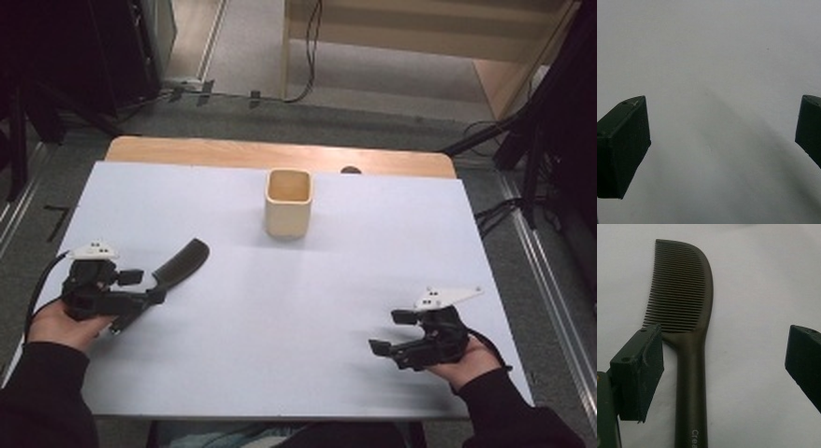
lens-to-dark comb at column 687, row 312 distance ... 0.159m
distant one of the surface at column 780, row 328, the surface at column 642, row 400 ... The surface at column 780, row 328
the surface at column 727, row 262 depth from viewpoint ... 0.206m
farther from camera (the surface at column 788, row 234 vs the surface at column 707, row 389) ... The surface at column 788, row 234
the surface at column 802, row 410 depth from viewpoint ... 0.157m
the surface at column 657, row 311 observed depth ... 0.155m
the surface at column 707, row 389 distance from the dark comb at column 687, row 312 ... 0.061m
